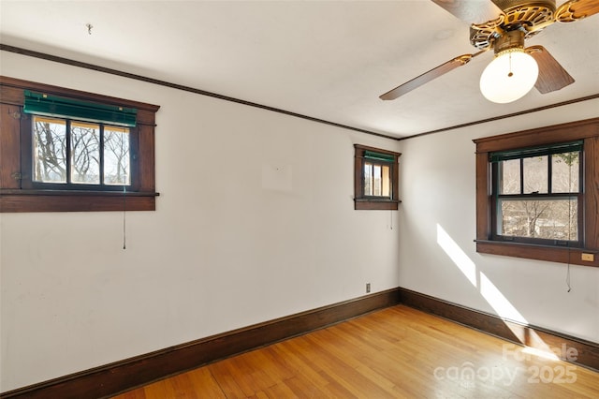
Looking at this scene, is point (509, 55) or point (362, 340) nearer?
point (509, 55)

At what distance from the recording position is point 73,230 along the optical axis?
2.04 m

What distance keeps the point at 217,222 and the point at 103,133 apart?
1.16 m

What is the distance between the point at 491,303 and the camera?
127 inches

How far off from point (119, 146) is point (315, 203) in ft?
6.77

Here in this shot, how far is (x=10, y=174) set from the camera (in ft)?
6.06

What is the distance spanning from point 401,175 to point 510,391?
2833mm

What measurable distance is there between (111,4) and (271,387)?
2.78 meters

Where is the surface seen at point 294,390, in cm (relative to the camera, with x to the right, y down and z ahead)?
(-4, 153, 223)

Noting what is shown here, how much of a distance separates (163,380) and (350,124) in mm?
3322

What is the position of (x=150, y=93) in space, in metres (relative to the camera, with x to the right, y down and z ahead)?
(-1.26, -0.90, 2.33)

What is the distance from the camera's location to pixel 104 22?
1589mm

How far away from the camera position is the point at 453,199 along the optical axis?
12.0 feet

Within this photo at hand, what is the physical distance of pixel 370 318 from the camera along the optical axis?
363cm

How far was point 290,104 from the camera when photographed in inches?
114

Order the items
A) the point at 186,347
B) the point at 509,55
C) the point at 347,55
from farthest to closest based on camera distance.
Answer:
the point at 186,347, the point at 347,55, the point at 509,55

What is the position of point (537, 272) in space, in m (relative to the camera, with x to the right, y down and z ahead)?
(2.51, 0.77, 2.92)

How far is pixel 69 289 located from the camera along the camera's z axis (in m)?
2.02

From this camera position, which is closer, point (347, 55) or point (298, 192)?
point (347, 55)

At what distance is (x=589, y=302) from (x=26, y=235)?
471 cm

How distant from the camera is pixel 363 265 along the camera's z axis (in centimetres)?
384

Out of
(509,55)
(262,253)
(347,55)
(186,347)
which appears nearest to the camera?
(509,55)

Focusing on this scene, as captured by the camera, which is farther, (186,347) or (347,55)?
(186,347)
